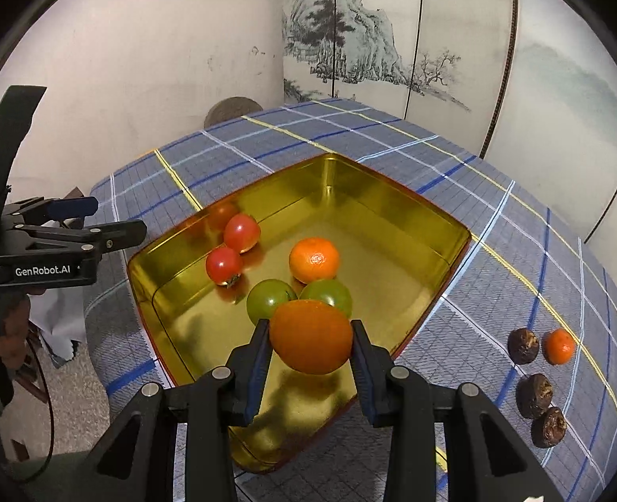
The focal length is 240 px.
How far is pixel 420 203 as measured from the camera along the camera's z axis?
209 millimetres

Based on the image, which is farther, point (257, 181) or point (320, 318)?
point (257, 181)

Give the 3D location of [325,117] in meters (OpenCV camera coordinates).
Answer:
(0.039, -0.305, 0.494)

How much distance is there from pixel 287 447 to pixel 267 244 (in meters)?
0.17

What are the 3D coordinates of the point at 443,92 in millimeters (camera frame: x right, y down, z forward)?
(531, -638, 704)

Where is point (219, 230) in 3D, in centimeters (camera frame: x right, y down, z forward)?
(-8.1, -1.9, 21.1)

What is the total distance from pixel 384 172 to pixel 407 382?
31.2 centimetres

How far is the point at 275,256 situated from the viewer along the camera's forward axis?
21.8cm

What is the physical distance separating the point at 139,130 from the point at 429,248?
1.67m

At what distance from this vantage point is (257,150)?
370mm

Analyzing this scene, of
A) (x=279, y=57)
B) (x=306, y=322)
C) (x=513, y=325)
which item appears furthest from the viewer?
(x=279, y=57)

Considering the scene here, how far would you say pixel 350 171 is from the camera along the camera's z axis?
0.827 feet

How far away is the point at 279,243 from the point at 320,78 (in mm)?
1456

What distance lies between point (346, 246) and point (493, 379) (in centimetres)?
18.3

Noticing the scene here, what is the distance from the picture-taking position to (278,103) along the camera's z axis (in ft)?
5.30

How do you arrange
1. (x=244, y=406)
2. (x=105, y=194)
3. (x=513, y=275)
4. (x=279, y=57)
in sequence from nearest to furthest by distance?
1. (x=244, y=406)
2. (x=513, y=275)
3. (x=105, y=194)
4. (x=279, y=57)

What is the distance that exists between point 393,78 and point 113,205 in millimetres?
1211

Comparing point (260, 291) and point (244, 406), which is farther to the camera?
point (260, 291)

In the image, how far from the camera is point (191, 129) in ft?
4.44

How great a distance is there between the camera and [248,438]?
118 millimetres

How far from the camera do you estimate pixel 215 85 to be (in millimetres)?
1255

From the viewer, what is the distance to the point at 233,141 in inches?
15.73

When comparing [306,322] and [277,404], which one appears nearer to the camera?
[306,322]
